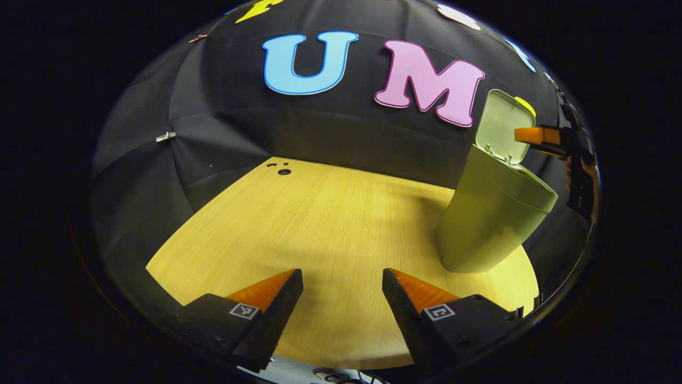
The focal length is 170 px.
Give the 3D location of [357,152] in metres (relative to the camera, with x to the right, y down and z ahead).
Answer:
(0.059, -0.186, 0.617)

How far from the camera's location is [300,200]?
0.492 meters

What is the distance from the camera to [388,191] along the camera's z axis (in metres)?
0.589

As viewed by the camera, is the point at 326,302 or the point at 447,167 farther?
the point at 447,167

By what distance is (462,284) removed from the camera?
27.6 cm

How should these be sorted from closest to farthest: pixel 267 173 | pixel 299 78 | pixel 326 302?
1. pixel 326 302
2. pixel 299 78
3. pixel 267 173

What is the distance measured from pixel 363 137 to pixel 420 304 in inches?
22.67

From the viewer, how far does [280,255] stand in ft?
1.058

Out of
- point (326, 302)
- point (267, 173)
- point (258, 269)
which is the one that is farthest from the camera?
point (267, 173)

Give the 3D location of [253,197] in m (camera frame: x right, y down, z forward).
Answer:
(-0.269, 0.006, 0.471)

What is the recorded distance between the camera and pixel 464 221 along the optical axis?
27.8 cm

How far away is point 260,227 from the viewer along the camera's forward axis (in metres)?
0.378

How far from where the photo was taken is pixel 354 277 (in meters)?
0.301

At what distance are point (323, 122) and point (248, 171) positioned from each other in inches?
17.10

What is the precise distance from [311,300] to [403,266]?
0.210 m

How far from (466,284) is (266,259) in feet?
1.528

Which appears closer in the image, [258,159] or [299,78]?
[299,78]

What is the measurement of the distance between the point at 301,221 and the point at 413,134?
0.473 metres

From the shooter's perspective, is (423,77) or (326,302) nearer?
(326,302)

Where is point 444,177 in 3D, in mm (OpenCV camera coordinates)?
(386, -79, 552)

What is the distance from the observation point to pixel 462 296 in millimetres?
248

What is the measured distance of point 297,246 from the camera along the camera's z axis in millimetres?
351

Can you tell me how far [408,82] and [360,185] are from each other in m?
0.441
